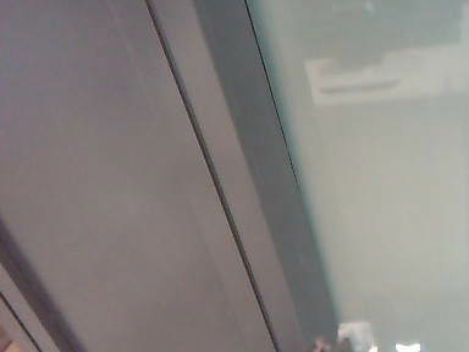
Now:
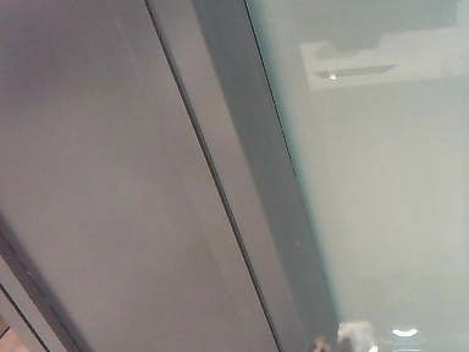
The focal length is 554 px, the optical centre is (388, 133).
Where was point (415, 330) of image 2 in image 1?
[419, 345]
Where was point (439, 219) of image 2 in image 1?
[441, 235]
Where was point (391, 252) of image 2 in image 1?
[393, 267]
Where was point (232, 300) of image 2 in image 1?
[234, 314]
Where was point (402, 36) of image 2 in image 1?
[405, 52]
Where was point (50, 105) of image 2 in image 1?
[57, 119]
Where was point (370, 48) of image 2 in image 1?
[373, 64]
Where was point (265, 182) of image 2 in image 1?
[268, 197]
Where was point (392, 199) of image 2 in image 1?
[395, 215]
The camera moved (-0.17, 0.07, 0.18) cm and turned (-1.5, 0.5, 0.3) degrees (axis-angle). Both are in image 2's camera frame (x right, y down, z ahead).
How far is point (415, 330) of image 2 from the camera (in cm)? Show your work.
In image 1: (419, 345)
Lens distortion: small
With the camera's turn undone = (419, 345) rotated by (1.5, -0.5, -0.3) degrees = (415, 328)
Disparity in y = 328 − 330 = -2 px, too small to triangulate
Depth by eye ≈ 54.0 cm
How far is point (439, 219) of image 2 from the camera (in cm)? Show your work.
In image 1: (441, 235)
Lens distortion: small
With the camera's turn undone = (441, 235) rotated by (1.5, -0.5, -0.3) degrees = (436, 220)
Disparity in x = 436 − 439 = -3 px, too small to triangulate
Depth by eye ≈ 45.5 cm
